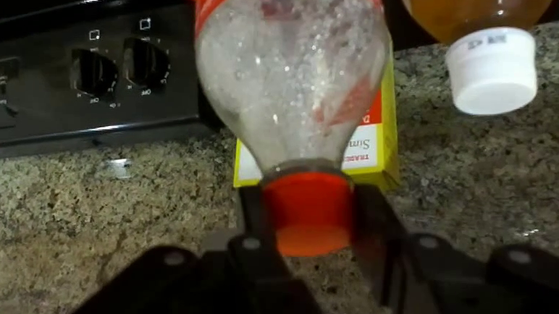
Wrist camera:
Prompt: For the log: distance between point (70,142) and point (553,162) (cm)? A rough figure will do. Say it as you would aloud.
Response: Fifty-three centimetres.

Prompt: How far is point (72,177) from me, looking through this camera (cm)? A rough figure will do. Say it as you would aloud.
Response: Seventy centimetres.

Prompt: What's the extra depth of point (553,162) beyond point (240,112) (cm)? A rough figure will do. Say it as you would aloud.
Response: Thirty-five centimetres.

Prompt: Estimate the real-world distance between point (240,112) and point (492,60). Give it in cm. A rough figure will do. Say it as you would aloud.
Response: Ten centimetres.

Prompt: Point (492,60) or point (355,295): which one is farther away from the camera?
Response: Point (355,295).

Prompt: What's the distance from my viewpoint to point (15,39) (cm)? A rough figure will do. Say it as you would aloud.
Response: Sixty-seven centimetres.

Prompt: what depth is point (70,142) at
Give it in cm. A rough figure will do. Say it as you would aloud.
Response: Sixty-four centimetres.

